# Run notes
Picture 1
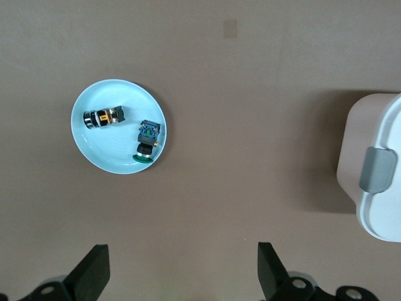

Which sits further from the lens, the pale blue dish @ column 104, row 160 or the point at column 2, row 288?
It's the point at column 2, row 288.
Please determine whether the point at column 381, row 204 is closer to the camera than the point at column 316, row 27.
Yes.
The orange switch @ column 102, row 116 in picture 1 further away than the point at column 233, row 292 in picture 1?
No.
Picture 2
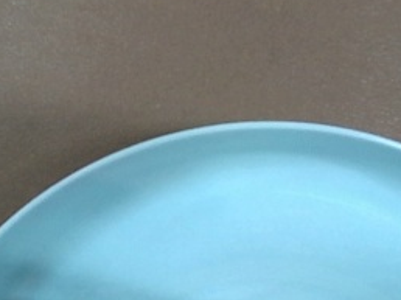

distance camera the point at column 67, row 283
About 6.1 in.
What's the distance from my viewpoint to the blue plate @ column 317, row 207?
The blue plate @ column 317, row 207 sits about 6.1 in away.
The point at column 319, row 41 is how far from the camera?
About 6.2 in from the camera.
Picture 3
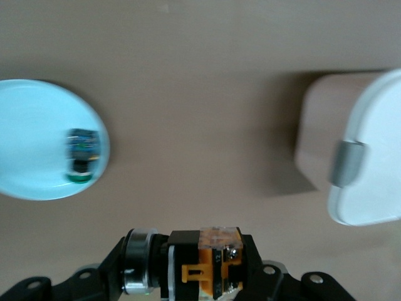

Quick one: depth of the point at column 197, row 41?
Estimated at 14.0 in.
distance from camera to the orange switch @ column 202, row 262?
I'd say 4.8 in.
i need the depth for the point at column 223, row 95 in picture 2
6.2 in.
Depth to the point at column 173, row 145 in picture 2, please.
Roughly 5.6 in.
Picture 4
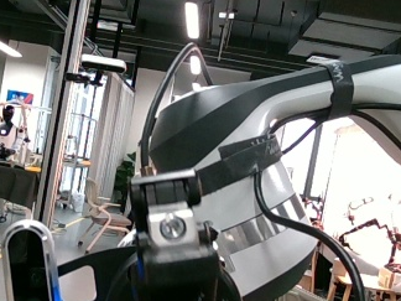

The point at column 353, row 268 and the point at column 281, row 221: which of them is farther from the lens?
I think the point at column 281, row 221.
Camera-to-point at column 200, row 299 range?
Roughly 6.7 in from the viewpoint.
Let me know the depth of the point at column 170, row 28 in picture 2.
It's 6.2 in away.
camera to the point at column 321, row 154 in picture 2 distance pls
Roughly 5.8 in.
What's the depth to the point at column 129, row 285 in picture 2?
About 6.2 in.
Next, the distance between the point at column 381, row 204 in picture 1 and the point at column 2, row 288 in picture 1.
Roughly 33.4 in in a straight line.
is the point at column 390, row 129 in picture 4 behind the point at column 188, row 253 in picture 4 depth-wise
Yes.
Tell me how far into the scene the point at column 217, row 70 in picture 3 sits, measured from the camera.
That's 14.9 in.
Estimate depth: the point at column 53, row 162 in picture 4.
That's 50.3 in.
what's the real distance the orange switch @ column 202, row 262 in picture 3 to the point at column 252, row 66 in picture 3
The distance is about 13.4 in.
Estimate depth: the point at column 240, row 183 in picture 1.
Roughly 20.6 in from the viewpoint.
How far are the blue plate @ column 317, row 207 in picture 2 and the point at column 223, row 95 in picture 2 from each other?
Roughly 1.5 in.
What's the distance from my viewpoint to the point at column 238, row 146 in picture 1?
It's 19.7 in away.
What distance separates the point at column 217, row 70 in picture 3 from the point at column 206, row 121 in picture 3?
Straight line: 3.3 in.
